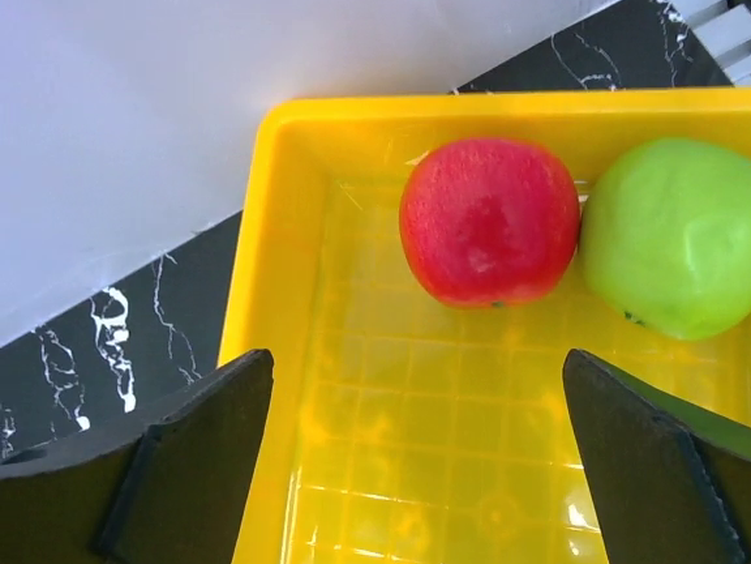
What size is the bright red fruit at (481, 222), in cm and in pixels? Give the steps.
True size ≈ 7.3 cm
Opposite edges: (399, 222), (579, 222)
Apparent size = 579 − 399 = 180 px
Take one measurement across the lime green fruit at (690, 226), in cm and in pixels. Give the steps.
True size ≈ 7.2 cm
Opposite edges: (649, 325), (723, 148)
Apparent size = √((723 − 649)² + (325 − 148)²) = 192 px
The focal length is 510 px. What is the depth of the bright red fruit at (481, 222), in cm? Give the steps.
Depth = focal length × true size ÷ apparent size = 510 × 7.3 ÷ 180 = 20.7 cm
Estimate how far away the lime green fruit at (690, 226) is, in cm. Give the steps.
Depth = focal length × true size ÷ apparent size = 510 × 7.2 ÷ 192 = 19.1 cm
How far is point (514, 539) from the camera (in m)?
0.239
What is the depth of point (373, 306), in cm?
27.6
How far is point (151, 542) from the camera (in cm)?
8.4
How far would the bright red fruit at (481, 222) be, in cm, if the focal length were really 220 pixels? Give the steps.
Depth = focal length × true size ÷ apparent size = 220 × 7.3 ÷ 180 = 8.9 cm
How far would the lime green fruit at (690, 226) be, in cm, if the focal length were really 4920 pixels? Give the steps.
Depth = focal length × true size ÷ apparent size = 4920 × 7.2 ÷ 192 = 184.5 cm
